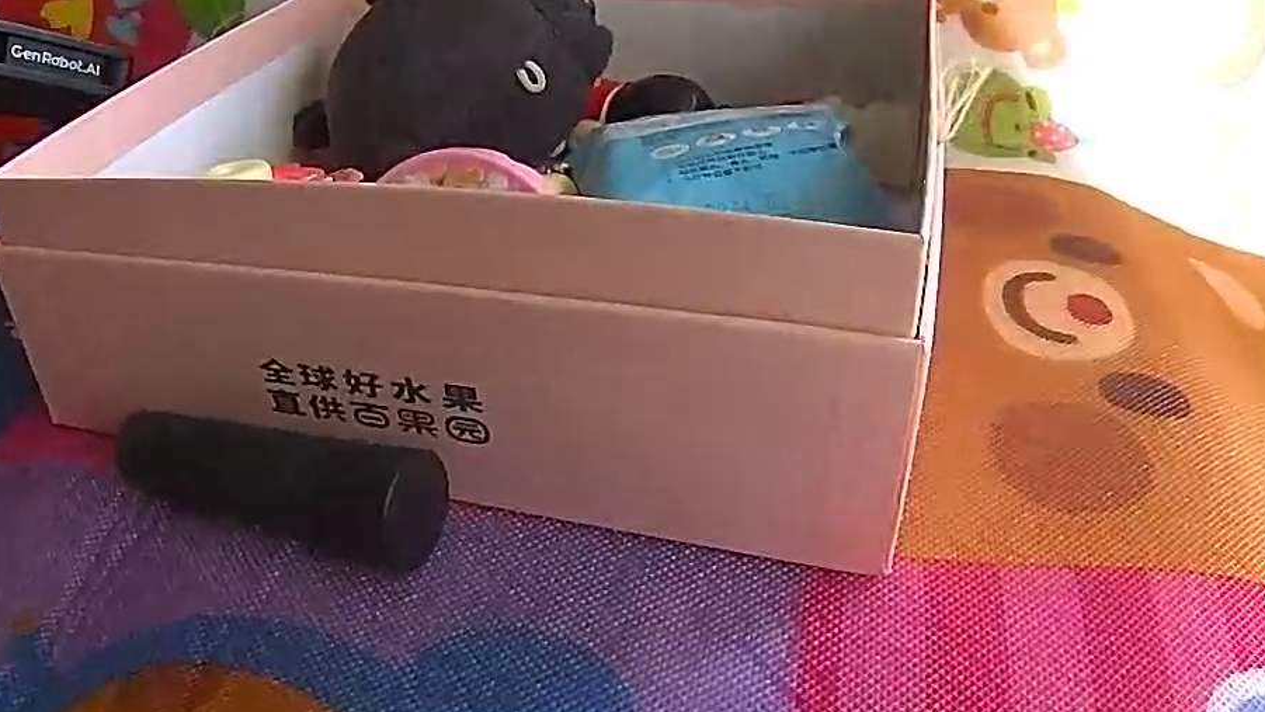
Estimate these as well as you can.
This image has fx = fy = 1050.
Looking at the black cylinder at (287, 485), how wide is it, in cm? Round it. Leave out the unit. 2
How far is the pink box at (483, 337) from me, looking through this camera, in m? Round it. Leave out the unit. 0.18
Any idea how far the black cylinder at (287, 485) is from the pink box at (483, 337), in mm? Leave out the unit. 50
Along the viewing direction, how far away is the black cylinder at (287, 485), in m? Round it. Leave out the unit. 0.20
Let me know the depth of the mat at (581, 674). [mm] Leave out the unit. 177
